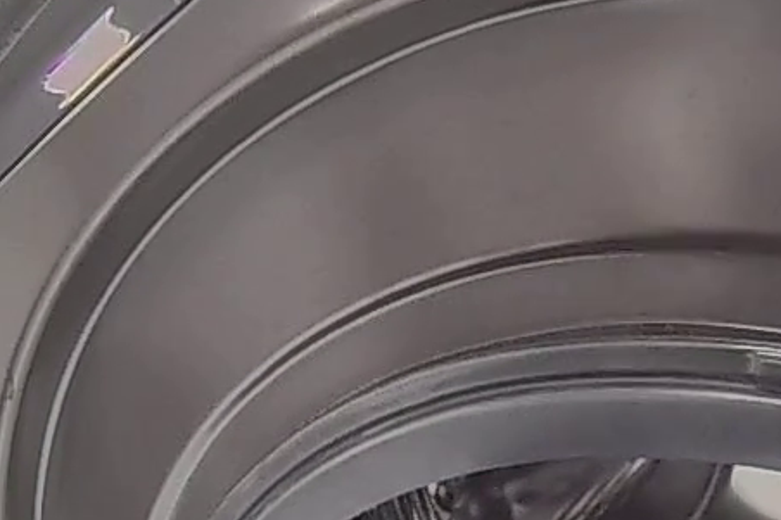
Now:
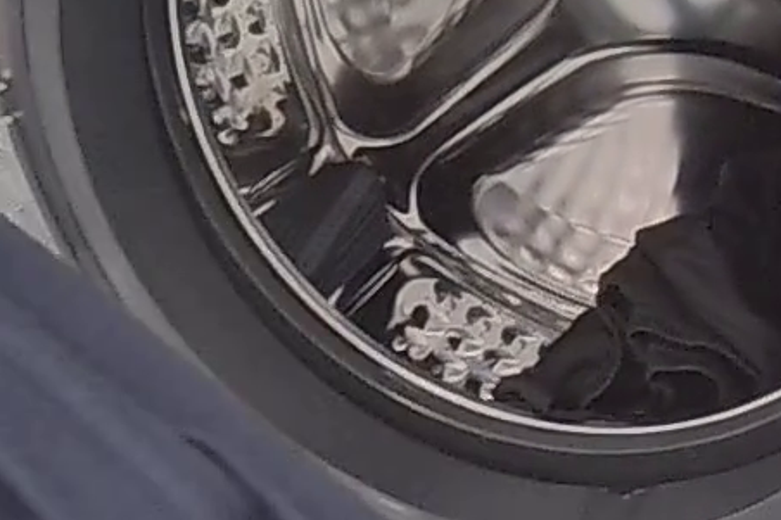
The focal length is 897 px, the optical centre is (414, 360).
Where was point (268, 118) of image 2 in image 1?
out of view
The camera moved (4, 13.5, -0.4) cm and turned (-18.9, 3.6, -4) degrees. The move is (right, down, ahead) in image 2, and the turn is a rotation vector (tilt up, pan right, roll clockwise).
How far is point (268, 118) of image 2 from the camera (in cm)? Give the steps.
In image 1: out of view, so can't triangulate
Depth ≈ 56.8 cm
